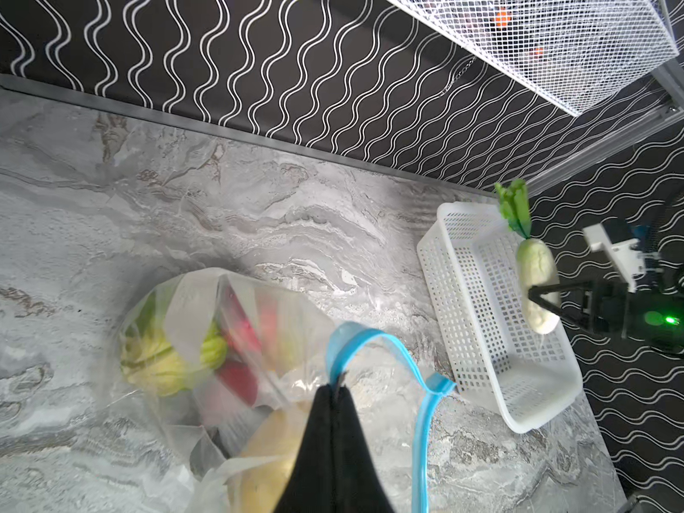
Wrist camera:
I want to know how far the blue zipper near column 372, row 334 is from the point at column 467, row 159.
Roughly 72.1 cm.
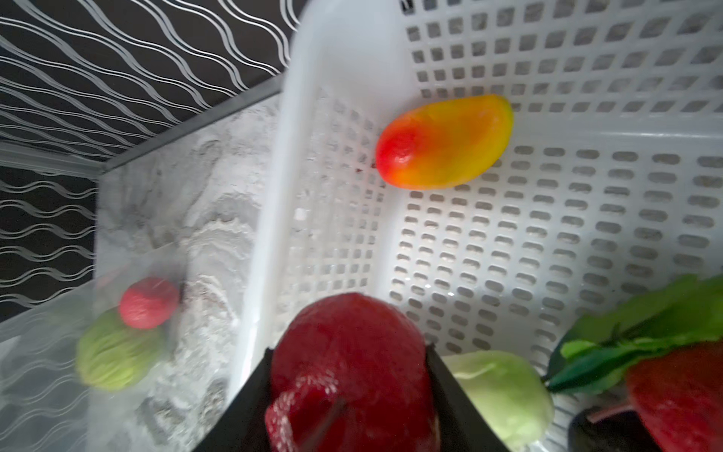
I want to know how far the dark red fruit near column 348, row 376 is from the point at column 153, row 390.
Roughly 47.4 cm.
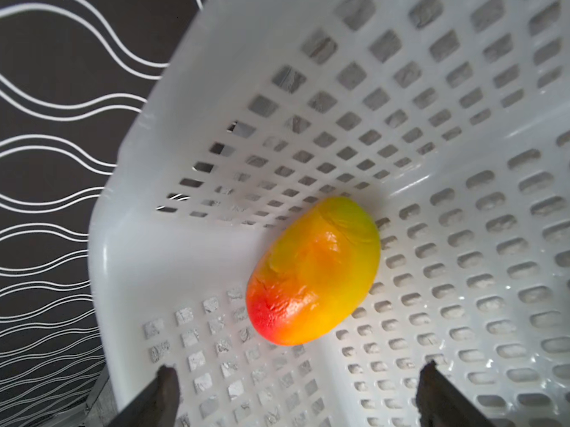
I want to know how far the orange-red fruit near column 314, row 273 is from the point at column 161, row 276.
Roughly 7.2 cm.
